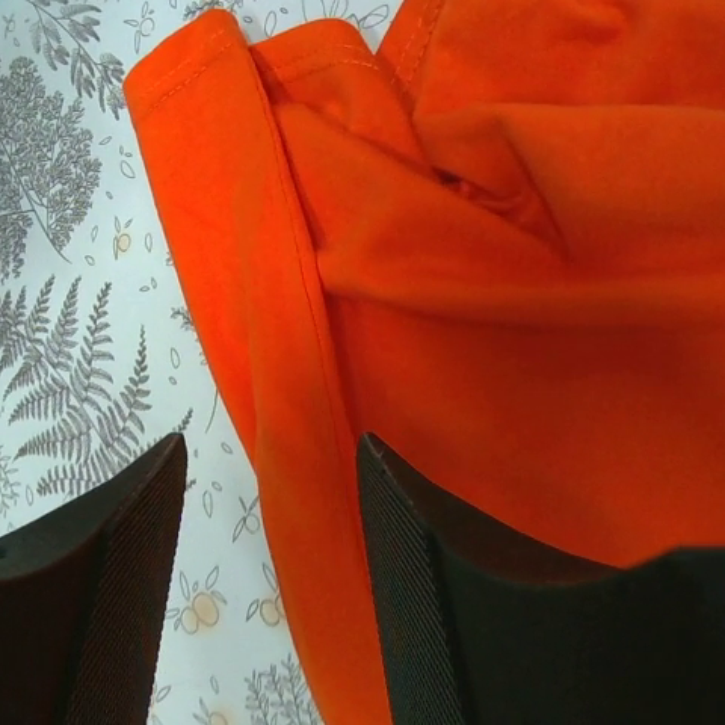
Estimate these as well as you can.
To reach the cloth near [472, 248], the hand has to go right.
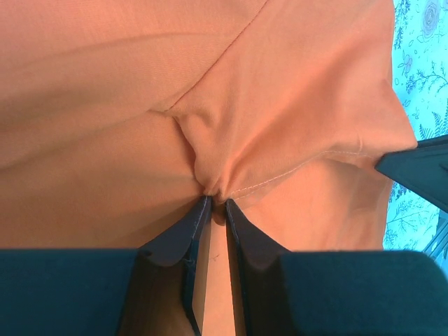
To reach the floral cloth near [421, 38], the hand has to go right.
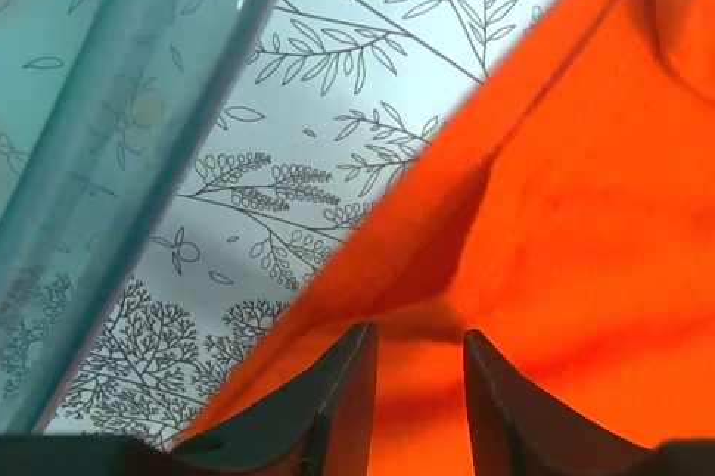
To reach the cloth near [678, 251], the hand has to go right.
